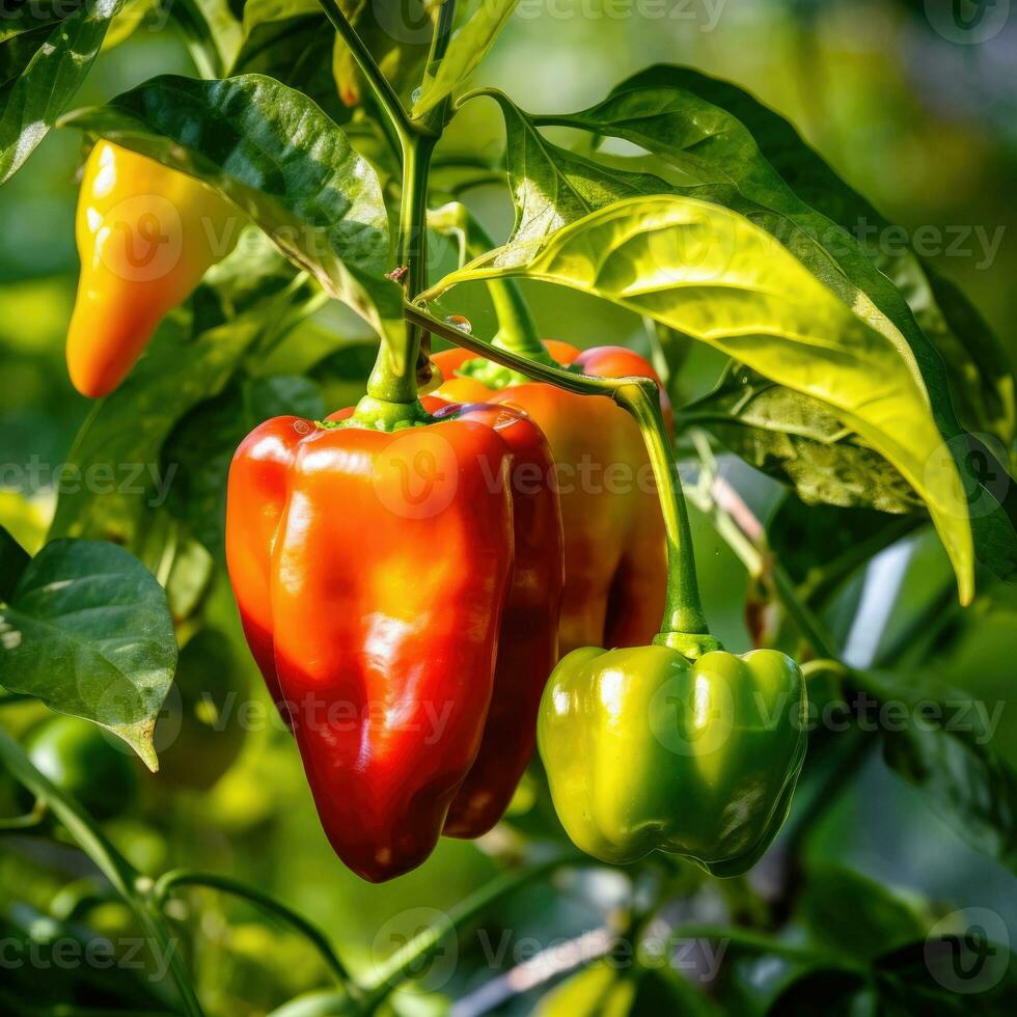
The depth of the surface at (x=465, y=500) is 0.494 m.
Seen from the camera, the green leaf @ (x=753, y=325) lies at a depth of 0.430 m.
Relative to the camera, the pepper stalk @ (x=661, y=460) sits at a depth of 0.485 m.
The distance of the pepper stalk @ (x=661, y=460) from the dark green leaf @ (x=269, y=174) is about 0.123 m.
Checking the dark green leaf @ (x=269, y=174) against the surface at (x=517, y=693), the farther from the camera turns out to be the surface at (x=517, y=693).
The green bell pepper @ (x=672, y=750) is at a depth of 0.474 m.
